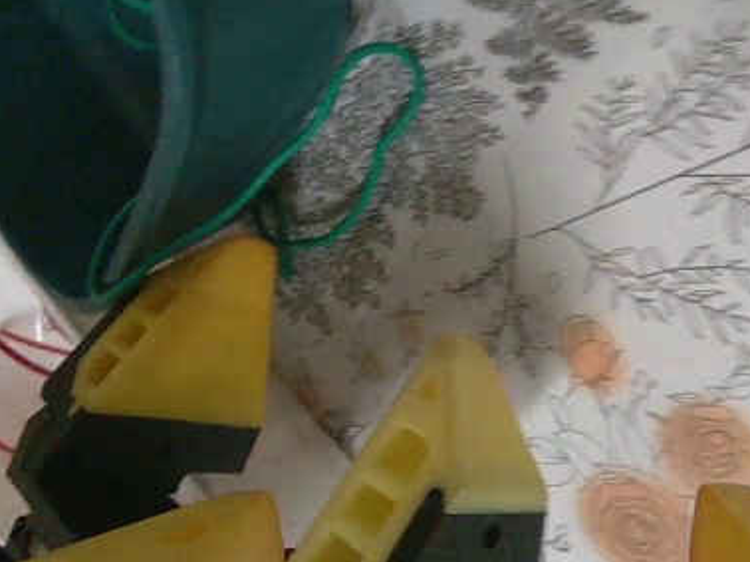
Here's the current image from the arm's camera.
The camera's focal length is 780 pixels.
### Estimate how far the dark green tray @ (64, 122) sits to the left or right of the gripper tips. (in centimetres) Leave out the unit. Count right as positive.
-15.2

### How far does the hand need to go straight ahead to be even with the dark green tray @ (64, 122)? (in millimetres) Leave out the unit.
205

